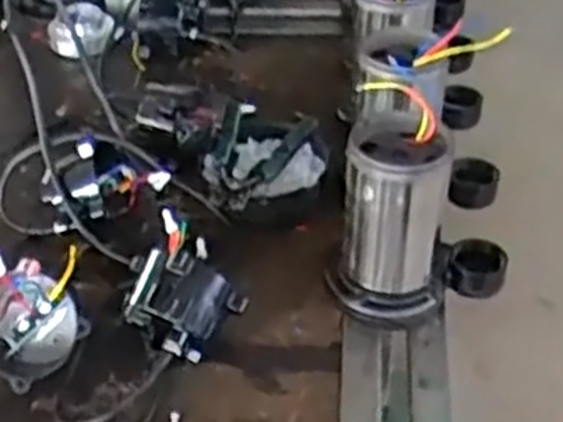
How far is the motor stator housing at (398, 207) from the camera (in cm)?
88.2
